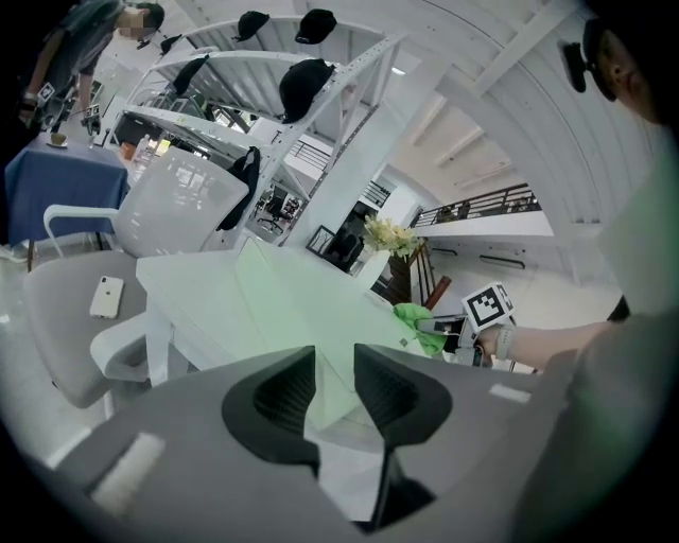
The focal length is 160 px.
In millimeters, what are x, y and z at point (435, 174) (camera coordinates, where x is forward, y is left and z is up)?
(4904, -3796, 3529)

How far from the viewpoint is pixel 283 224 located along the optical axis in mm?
3696

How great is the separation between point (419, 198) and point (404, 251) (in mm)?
6580

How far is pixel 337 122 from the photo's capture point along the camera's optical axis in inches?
26.73

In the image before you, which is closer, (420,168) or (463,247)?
(463,247)

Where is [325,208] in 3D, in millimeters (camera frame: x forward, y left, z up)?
(855, 48, 334)

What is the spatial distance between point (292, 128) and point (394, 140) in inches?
27.55

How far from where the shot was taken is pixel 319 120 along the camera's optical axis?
0.734 m

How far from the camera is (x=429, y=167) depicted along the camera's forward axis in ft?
15.876

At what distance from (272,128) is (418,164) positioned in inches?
229.01

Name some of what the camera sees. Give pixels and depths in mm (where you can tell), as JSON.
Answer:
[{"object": "cloth", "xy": [417, 318], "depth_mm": 335}, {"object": "mat", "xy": [280, 302]}]

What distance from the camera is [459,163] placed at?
3.787 meters

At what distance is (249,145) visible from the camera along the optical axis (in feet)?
1.286

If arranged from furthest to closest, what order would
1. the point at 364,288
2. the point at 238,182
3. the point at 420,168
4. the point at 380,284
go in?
the point at 420,168 > the point at 380,284 > the point at 364,288 > the point at 238,182

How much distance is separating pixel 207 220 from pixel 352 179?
0.741m

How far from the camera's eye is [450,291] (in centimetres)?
381.4

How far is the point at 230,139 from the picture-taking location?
1.283ft

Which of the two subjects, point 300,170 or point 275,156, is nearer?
point 275,156
